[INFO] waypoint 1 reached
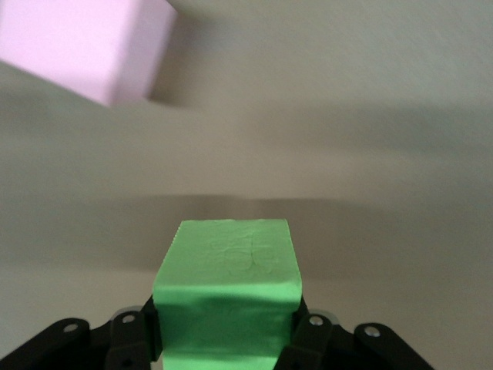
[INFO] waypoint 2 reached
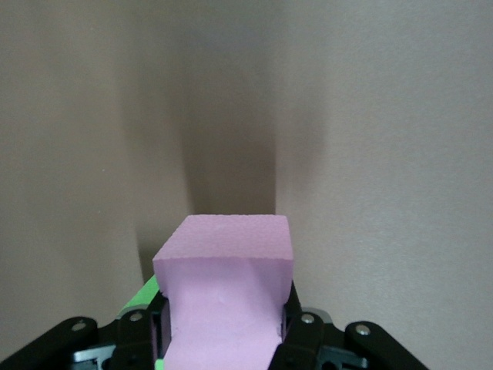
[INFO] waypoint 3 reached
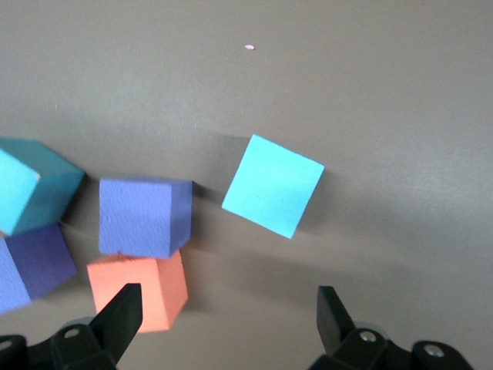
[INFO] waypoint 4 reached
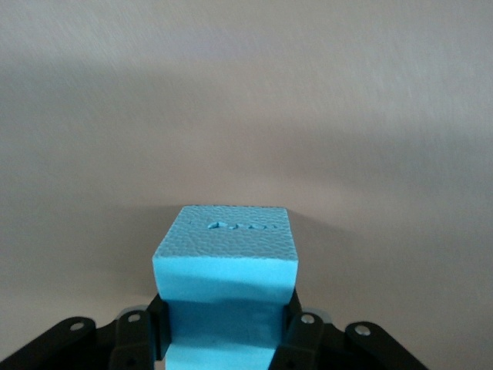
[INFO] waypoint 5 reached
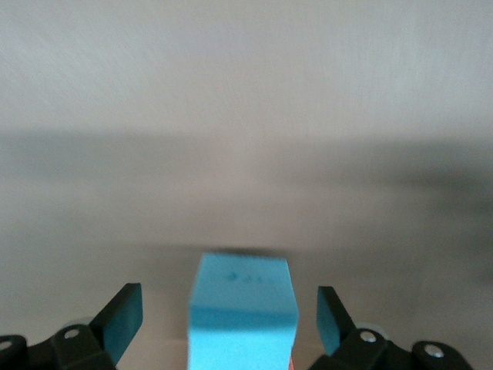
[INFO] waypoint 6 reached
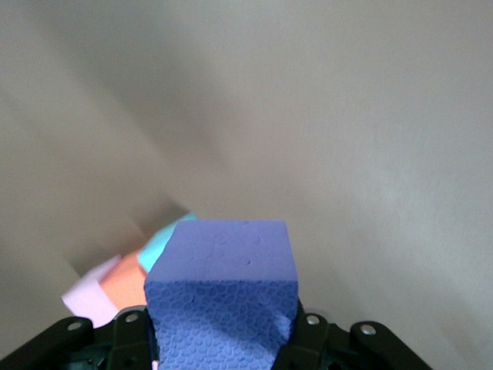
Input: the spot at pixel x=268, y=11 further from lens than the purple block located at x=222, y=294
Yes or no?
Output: yes
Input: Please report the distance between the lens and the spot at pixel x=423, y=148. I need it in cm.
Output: ~32.1cm
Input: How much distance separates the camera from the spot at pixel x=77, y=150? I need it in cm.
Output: ~36.3cm
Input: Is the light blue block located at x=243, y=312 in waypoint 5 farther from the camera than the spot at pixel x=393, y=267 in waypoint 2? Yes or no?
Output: no
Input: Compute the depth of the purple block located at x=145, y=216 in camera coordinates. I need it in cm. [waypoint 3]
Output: ~23.5cm
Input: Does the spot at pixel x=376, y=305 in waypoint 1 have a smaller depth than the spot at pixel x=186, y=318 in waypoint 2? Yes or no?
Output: no
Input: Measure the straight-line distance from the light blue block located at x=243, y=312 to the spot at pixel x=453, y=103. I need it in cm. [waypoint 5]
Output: ~17.9cm
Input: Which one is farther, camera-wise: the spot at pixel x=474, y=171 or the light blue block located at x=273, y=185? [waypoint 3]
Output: the spot at pixel x=474, y=171
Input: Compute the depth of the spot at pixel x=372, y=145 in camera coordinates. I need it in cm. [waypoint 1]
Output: ~21.6cm
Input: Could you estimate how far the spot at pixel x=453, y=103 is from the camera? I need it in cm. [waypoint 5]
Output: ~18.5cm
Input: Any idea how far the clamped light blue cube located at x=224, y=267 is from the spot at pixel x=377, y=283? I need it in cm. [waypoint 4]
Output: ~11.5cm
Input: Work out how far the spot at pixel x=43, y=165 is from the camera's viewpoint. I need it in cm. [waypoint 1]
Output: ~22.7cm
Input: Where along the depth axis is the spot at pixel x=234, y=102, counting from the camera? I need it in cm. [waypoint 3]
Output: ~27.9cm
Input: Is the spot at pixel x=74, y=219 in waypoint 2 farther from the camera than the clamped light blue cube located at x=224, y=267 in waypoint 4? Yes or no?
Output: yes
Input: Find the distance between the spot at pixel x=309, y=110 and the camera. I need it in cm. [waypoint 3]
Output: ~27.6cm
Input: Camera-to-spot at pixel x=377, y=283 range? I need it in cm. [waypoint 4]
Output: ~18.6cm
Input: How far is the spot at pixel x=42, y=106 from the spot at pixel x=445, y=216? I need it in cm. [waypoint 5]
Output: ~27.4cm
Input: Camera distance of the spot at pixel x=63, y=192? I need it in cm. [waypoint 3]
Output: ~28.1cm
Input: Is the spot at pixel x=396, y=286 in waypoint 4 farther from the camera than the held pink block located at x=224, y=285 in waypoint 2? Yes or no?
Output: yes
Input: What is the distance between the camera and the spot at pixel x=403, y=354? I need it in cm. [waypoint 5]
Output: ~10.3cm
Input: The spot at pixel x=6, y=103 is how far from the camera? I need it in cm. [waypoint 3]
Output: ~29.3cm
